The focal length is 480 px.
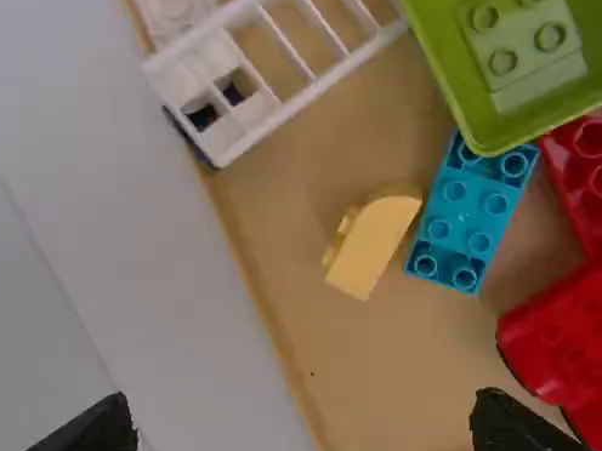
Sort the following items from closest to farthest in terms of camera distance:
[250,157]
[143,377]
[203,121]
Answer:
[203,121], [250,157], [143,377]

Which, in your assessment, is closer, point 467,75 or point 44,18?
point 467,75

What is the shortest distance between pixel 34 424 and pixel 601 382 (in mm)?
326

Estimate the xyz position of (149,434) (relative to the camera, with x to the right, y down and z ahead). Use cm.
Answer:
(-9.8, 13.6, 30.0)

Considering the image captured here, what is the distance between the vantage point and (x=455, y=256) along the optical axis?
0.655 ft

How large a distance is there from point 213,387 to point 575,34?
0.244 metres

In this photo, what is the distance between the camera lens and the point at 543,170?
0.194m

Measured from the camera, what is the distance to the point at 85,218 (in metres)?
0.264

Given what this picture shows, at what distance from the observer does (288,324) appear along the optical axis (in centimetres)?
24.7

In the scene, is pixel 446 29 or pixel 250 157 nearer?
pixel 446 29

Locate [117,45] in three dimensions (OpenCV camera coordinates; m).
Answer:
(-0.088, -0.086, 0.230)

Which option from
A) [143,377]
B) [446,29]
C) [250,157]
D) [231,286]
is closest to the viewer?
[446,29]

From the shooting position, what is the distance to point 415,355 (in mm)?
234

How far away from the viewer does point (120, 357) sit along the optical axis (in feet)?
0.942

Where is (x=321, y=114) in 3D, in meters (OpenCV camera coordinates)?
(0.009, -0.049, 0.213)

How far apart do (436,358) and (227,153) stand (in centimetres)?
14.5

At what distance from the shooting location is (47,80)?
0.807ft

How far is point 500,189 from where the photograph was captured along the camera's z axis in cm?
18.5

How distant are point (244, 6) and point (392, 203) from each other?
90mm

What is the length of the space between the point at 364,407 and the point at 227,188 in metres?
0.137

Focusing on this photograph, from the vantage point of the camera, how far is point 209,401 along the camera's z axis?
0.279m

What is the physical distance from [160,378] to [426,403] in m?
0.157

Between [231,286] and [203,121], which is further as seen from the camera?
[231,286]
